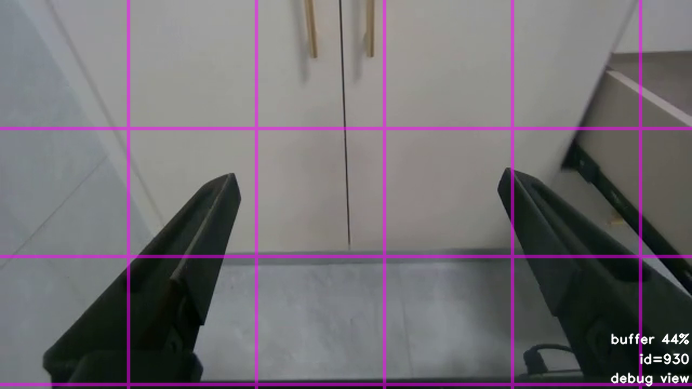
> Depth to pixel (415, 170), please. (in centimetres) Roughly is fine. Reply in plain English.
Estimated at 67 cm.
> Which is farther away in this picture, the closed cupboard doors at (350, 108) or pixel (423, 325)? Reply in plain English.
Pixel (423, 325), I'd say.
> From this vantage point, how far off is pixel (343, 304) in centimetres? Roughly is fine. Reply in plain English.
Roughly 85 cm from the viewpoint.
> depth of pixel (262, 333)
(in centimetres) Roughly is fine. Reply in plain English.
Pixel (262, 333) sits about 80 cm away.
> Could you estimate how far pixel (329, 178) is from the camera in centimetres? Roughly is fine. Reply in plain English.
The depth is 68 cm.
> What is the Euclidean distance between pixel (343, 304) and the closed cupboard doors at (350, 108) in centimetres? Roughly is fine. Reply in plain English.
approx 48 cm
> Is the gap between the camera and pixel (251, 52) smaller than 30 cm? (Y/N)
N
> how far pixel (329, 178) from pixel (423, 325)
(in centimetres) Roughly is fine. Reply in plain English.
It comes to 41 cm.
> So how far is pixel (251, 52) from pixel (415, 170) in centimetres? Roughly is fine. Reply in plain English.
35 cm
